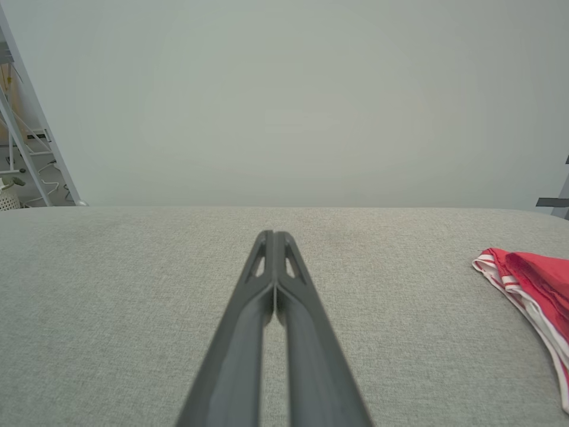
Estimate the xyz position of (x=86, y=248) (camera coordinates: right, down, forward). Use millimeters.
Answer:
(-267, 47, 372)

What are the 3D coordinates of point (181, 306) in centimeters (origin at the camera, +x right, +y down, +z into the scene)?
(-10.0, 9.0, 27.6)

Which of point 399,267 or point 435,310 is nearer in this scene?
point 435,310

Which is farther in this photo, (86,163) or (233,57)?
(86,163)

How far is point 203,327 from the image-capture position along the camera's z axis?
255 millimetres

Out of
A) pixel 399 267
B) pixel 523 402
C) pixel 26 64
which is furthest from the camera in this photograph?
pixel 26 64

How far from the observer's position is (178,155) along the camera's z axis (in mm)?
684

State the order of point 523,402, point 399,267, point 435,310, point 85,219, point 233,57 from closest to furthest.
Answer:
1. point 523,402
2. point 435,310
3. point 399,267
4. point 85,219
5. point 233,57

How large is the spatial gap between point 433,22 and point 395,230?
0.364 metres

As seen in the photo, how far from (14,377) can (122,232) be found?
0.719ft

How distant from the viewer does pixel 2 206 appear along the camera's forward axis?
4.096ft

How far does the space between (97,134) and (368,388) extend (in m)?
0.784

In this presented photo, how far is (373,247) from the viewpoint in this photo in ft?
1.168

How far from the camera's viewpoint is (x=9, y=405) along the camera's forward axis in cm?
19.9

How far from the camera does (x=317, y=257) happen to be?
33.9cm

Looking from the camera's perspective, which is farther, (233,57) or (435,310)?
(233,57)

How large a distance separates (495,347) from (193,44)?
641 mm

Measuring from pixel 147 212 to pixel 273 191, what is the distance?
0.987 ft

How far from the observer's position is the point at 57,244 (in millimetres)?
384

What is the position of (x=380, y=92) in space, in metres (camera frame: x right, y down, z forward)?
(0.177, -0.225, 0.549)

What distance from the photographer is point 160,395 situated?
0.675ft

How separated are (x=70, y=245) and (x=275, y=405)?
1.154 ft

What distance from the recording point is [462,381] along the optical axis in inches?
8.32
